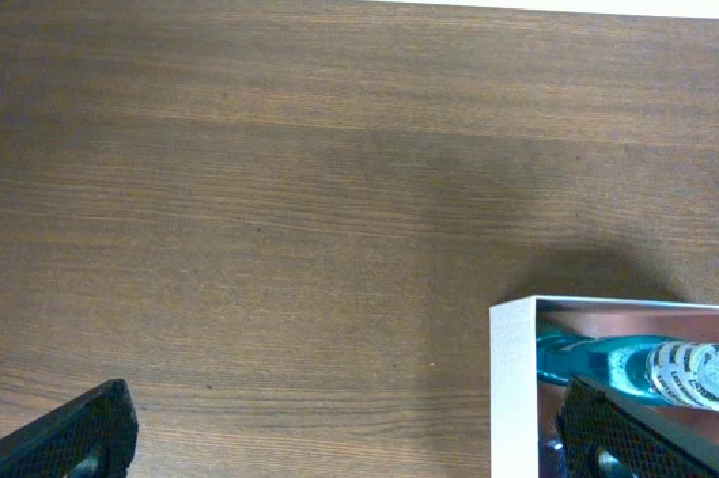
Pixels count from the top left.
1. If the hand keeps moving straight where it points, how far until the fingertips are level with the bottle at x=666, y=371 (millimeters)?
The remaining forward travel before the fingers are even with the bottle at x=666, y=371 is 98 mm.
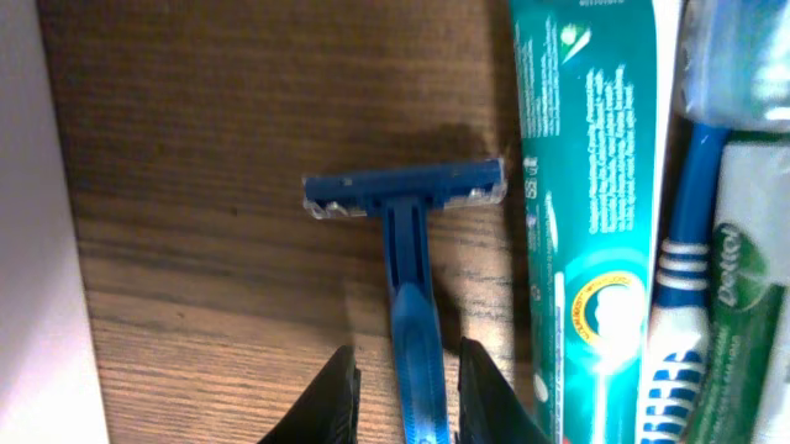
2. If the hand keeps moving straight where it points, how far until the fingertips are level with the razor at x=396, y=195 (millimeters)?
The remaining forward travel before the fingers are even with the razor at x=396, y=195 is 8 mm.
